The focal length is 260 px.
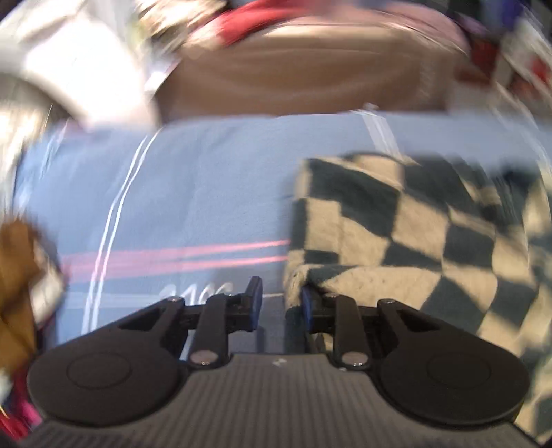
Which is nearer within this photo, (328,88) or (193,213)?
(193,213)

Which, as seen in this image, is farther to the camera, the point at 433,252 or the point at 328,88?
the point at 328,88

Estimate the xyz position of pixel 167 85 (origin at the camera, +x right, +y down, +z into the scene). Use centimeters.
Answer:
(-44.0, -54.9, 84.8)

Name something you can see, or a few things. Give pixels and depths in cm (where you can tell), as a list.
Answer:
- brown covered mass (304, 69): 81.2 cm
- sweater (414, 221): 18.6 cm
- brown cloth (17, 276)

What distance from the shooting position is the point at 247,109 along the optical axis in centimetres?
95.9

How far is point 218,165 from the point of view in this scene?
280 mm

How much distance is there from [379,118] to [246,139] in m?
0.179

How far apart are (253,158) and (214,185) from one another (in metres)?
0.055

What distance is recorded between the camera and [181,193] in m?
0.263

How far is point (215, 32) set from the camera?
0.705 meters

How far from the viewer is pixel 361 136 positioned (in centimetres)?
28.9

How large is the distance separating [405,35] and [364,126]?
746 millimetres

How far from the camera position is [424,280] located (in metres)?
0.154

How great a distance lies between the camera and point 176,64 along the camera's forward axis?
0.777 m

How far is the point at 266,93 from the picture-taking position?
901 millimetres

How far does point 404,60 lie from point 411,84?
0.116m

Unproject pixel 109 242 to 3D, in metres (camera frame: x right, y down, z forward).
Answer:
(-0.185, 0.021, 0.237)

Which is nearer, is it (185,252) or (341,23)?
(185,252)
